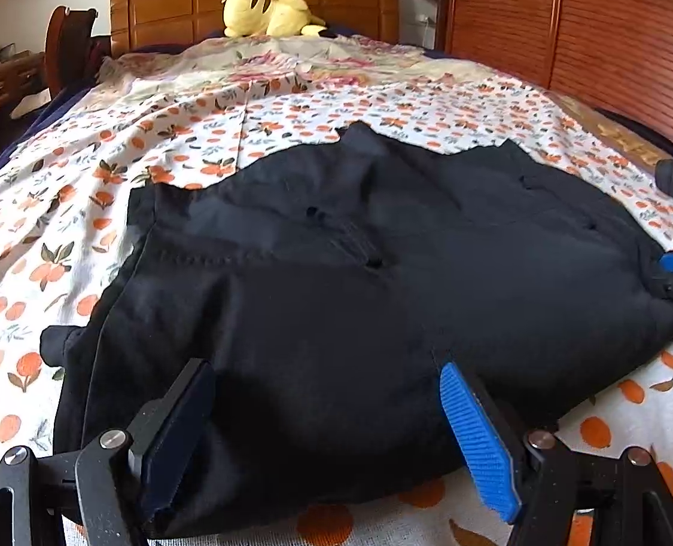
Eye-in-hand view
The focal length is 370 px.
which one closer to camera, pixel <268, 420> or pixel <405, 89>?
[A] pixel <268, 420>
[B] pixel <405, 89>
A
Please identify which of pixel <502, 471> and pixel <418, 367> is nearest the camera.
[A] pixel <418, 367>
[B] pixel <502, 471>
B
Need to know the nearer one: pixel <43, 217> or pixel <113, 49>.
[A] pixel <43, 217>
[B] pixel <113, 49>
A
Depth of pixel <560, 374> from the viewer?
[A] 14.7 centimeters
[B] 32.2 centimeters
A
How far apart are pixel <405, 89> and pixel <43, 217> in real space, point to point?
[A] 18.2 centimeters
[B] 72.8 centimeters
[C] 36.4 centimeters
B
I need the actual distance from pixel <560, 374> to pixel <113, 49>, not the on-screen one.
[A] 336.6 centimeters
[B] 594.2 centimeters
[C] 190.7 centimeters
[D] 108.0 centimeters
C
